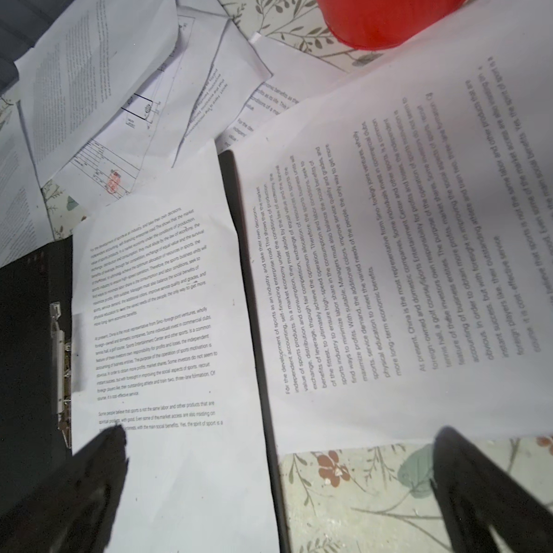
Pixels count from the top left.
The displacement from the fingertips to the red pen cup in the end-effector frame is 54 millimeters right, 125 millimeters up and 162 millimeters forward.
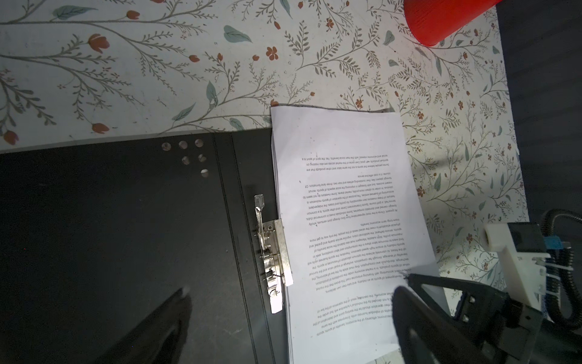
The displacement from the fingertips to the red pen cup in the end-effector frame is 235 millimeters right, 160 millimeters up and 337 millimeters forward.
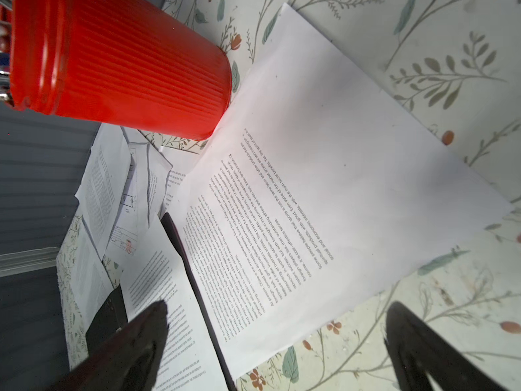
The displacement from the fingertips to the red pen pot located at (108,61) in the end-effector frame is 118 millimeters left, 91 millimeters up and 119 millimeters forward.
